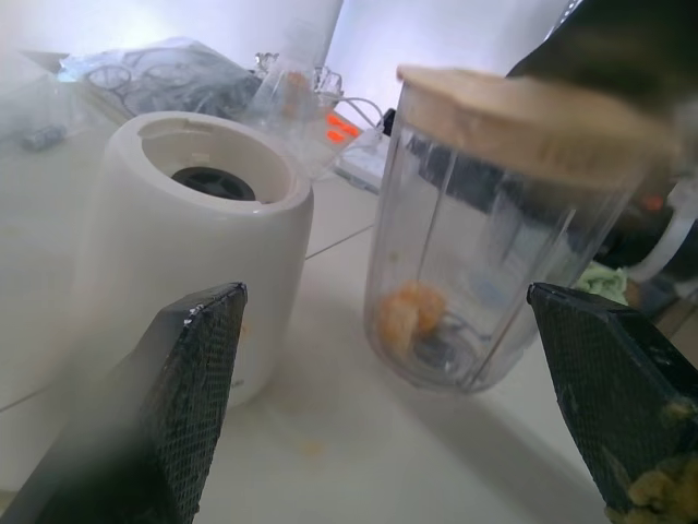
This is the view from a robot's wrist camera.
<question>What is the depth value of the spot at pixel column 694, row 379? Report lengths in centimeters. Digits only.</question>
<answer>6.1</answer>
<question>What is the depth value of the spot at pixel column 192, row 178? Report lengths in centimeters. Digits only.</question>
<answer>23.8</answer>
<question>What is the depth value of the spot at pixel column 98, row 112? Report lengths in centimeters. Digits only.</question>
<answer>50.4</answer>
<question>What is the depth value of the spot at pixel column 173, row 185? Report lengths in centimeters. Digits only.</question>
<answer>20.0</answer>
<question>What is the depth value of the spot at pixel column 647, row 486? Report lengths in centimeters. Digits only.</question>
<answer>6.3</answer>
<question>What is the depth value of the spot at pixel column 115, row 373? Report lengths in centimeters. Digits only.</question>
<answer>6.2</answer>
